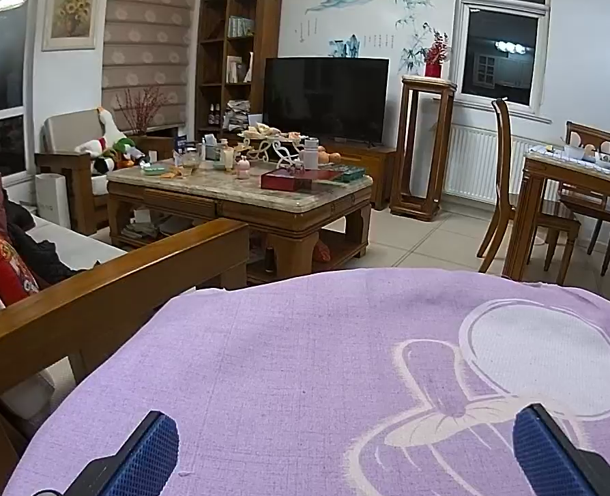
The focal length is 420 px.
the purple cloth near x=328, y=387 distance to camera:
0.30 m
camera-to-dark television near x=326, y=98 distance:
3.66 m
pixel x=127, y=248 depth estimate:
2.52 m
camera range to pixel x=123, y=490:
0.08 m
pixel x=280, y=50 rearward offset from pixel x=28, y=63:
1.46 m
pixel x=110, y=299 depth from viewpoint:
0.82 m
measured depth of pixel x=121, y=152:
3.05 m
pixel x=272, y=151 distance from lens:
2.41 m
